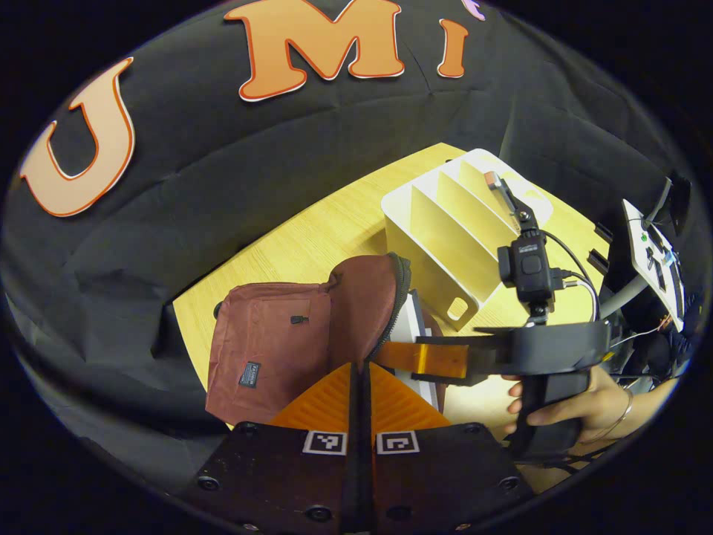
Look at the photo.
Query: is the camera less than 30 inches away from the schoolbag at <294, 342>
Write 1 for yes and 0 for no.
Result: 1
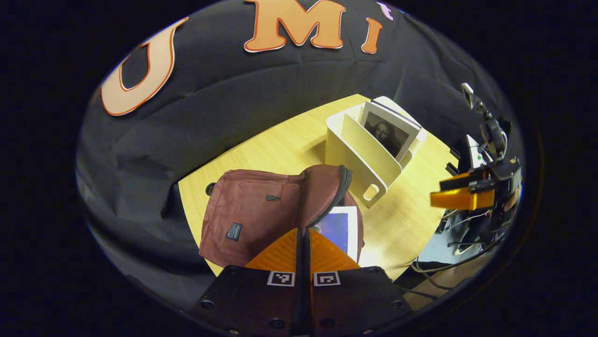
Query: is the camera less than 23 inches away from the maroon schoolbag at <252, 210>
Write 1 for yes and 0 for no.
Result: 1
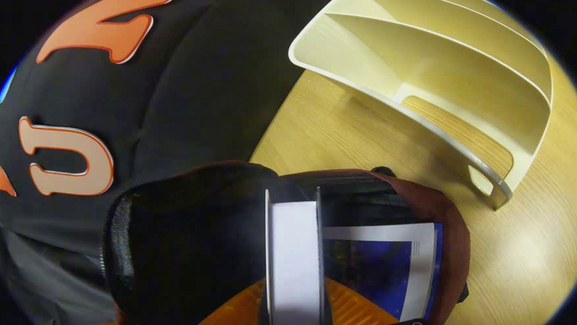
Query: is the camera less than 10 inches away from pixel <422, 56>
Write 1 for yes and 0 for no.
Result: 1
